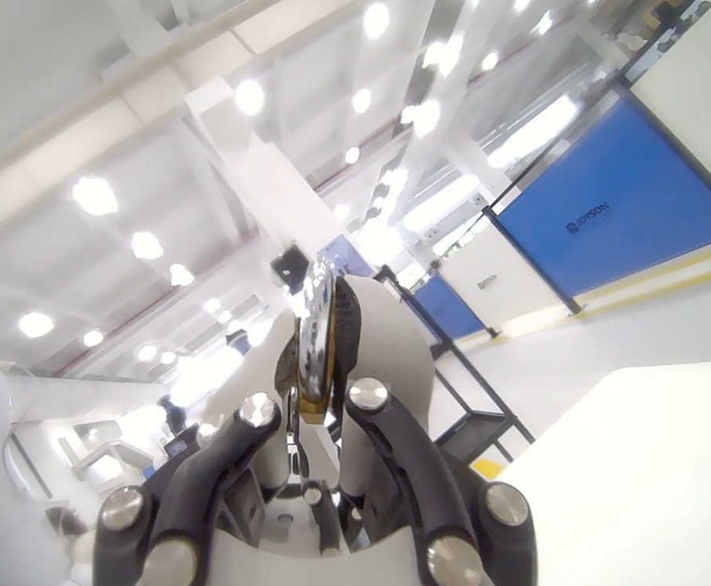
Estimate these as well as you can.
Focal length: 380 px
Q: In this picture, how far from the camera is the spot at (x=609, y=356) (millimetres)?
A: It's roughly 2211 millimetres from the lens.
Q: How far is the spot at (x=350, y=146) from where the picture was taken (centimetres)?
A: Around 452.4 centimetres.
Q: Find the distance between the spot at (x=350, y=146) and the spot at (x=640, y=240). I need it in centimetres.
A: It comes to 310.1 centimetres.
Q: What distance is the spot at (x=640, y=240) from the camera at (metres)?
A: I'd say 2.517 metres.
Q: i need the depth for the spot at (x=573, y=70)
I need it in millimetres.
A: It's roughly 5607 millimetres from the lens.
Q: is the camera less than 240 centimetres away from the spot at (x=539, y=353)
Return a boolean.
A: false
